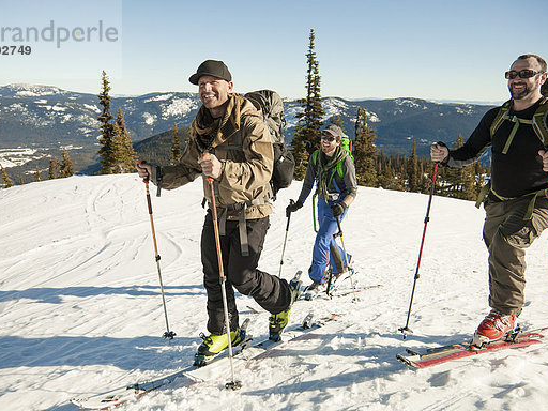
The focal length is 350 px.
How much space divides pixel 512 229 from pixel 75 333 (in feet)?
19.0

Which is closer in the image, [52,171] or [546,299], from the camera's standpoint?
[546,299]

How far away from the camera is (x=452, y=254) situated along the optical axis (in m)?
9.71

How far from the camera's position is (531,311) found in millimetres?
5160

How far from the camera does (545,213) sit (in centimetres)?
347

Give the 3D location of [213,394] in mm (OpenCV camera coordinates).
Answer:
(-573, 1793, 3357)

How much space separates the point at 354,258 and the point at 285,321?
5113mm

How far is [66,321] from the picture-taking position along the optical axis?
18.4 ft

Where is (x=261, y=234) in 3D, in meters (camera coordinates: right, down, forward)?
(-0.13, 0.32, 3.81)

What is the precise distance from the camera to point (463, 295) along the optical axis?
617cm

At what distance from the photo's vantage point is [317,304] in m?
5.95

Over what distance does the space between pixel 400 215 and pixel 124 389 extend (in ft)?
43.7

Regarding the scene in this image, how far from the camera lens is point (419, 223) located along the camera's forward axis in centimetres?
1374

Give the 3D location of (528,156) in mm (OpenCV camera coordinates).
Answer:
(2500, -479, 3410)

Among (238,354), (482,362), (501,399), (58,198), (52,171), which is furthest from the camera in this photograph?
(52,171)

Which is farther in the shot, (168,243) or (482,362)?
(168,243)

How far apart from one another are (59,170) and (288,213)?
67.2 meters

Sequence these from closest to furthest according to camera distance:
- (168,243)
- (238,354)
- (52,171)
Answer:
(238,354) < (168,243) < (52,171)

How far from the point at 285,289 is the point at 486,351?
86.5 inches

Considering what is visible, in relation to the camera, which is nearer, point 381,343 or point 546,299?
point 381,343

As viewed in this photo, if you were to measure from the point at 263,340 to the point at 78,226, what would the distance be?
9.40 m

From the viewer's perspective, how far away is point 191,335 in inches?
196

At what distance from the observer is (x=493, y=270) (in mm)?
3638
